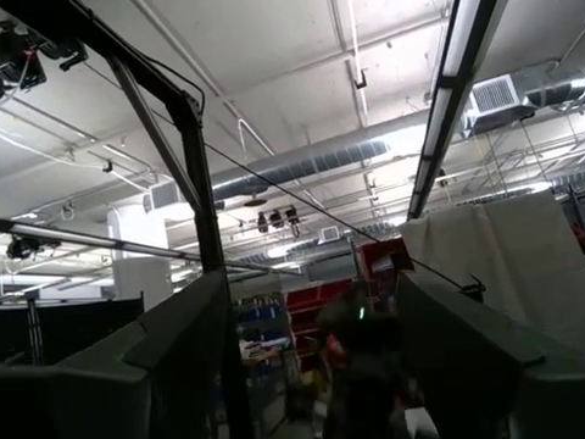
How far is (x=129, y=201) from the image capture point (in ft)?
15.339

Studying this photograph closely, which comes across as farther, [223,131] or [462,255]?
[223,131]

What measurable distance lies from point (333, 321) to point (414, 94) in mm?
3498

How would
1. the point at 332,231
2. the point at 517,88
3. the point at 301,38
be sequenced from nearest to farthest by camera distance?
the point at 301,38 < the point at 517,88 < the point at 332,231

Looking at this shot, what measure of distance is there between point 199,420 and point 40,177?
4.499 m

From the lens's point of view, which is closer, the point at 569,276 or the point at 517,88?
the point at 569,276

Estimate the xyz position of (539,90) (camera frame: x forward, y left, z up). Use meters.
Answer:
(3.375, -2.065, 1.079)

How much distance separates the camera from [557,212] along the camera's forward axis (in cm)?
210.1

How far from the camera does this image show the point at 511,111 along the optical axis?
11.249ft

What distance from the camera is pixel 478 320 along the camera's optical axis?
75 millimetres

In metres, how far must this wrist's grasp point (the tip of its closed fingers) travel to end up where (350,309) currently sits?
0.438

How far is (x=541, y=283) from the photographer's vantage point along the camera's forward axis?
6.727 feet

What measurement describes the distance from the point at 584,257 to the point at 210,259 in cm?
209.4

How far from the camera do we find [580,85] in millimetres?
3409

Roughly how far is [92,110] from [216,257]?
9.376 feet

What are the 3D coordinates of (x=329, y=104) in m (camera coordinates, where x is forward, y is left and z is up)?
(3.521, -0.326, 1.025)

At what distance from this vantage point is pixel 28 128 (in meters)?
3.049

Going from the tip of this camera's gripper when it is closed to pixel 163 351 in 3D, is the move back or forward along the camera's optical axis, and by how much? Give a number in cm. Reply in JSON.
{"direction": "back", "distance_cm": 4.7}

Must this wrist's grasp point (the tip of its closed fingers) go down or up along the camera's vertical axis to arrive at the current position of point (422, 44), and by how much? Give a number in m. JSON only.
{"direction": "up", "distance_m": 1.329}

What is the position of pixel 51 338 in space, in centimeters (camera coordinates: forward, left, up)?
(228.9, 145.8, -71.9)

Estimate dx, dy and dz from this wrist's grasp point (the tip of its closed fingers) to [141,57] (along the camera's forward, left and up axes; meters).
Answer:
(0.538, 0.259, 0.291)

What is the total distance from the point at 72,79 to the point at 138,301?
168.3 cm

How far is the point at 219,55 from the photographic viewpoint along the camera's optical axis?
2.681m

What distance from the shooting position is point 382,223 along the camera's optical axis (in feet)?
18.924

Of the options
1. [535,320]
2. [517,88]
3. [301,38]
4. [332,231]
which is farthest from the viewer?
[332,231]

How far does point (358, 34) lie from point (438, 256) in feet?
5.327
